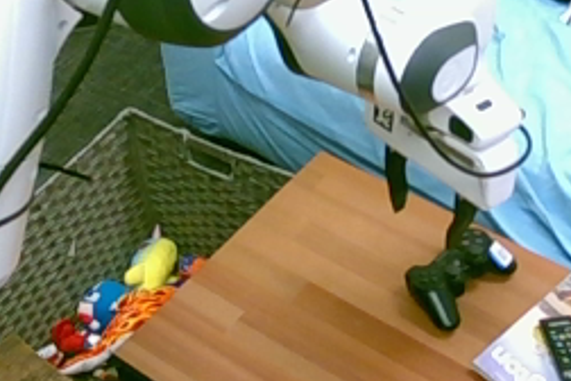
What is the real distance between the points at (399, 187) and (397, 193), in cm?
1.2
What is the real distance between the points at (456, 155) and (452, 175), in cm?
2.6
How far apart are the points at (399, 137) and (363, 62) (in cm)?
21.1
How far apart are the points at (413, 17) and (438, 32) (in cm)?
2.7
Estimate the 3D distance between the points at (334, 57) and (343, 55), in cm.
1.0
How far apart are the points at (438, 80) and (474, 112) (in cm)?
10.7
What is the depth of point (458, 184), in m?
0.939
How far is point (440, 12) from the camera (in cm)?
78.5
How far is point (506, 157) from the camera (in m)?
0.891
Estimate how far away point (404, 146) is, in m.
0.988
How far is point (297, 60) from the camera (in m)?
0.837
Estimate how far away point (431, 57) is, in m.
0.768
